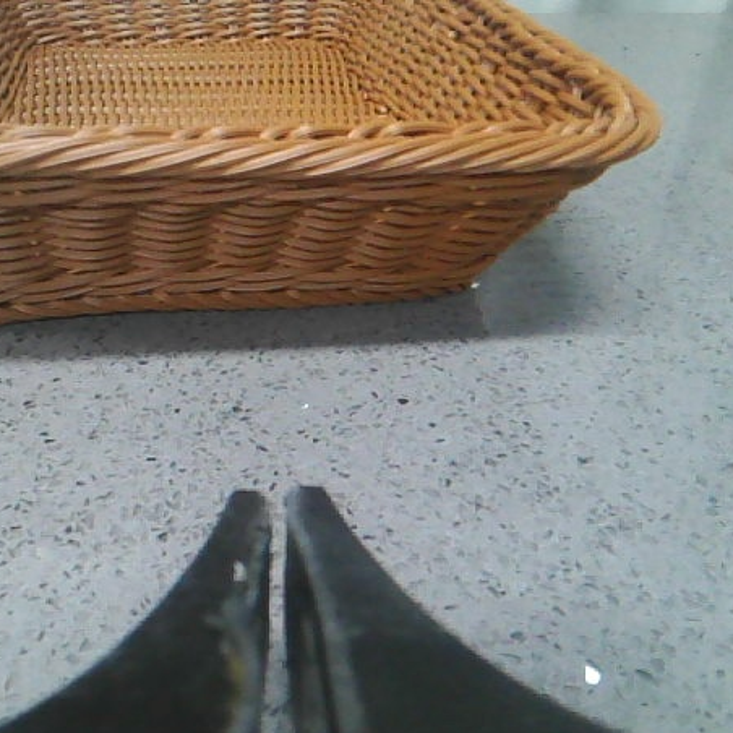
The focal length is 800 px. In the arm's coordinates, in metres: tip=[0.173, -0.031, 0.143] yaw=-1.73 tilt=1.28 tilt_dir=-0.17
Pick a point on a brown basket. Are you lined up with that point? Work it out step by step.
Brown basket: pixel (34, 158)
Where the gripper would land if it went straight down: (257, 727)
Gap right in the picture ≈ -0.054 m
Gap up in the picture ≈ 0.096 m
Picture right, in the arm's axes = (cos(yaw), sin(yaw)) = (cos(-1.73), sin(-1.73)) = (-0.159, -0.987)
Picture up, in the arm's axes = (-sin(yaw), cos(yaw)) = (0.987, -0.159)
Move = gap right × picture right + gap up × picture up = -0.054 × (-0.159, -0.987) + 0.096 × (0.987, -0.159) = (0.103, 0.038) m
Target = tip + move = (0.173, -0.031) + (0.103, 0.038) = (0.276, 0.007) m
Length of the move = √(0.103² + 0.038²) = 0.110 m
Lined up (within 0.02 m)? 0.110 ≥ 0.02, so no
